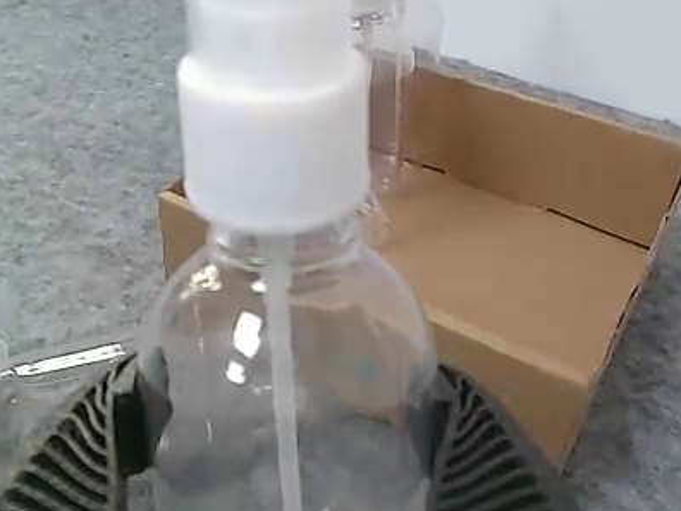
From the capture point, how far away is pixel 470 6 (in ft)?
1.518

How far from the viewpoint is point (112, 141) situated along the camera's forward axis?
38.8cm

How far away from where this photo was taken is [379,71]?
0.294 meters

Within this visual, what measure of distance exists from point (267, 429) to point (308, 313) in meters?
0.018

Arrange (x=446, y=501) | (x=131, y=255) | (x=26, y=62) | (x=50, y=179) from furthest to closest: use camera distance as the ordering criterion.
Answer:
(x=26, y=62) → (x=50, y=179) → (x=131, y=255) → (x=446, y=501)

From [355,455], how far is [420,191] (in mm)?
266

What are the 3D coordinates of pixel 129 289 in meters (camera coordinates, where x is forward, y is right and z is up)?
(0.306, -0.084, -0.014)

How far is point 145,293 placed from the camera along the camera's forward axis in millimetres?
305

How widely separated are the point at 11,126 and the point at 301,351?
1.120 ft

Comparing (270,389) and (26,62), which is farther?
(26,62)

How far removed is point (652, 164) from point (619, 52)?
13.7 cm

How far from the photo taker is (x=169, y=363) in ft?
0.367

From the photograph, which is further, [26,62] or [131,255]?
[26,62]

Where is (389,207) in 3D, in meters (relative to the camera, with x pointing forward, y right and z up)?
(0.358, 0.023, 0.022)

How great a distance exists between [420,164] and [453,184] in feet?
0.066

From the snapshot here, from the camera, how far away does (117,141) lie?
0.388 meters

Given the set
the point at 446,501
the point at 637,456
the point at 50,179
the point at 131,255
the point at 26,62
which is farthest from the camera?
the point at 26,62

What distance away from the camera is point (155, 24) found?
0.500m

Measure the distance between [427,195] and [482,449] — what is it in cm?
27.1

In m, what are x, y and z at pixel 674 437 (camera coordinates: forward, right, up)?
(0.274, 0.115, -0.062)

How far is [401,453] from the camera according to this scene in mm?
113

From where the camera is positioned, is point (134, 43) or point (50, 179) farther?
point (134, 43)

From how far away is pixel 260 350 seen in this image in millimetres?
104
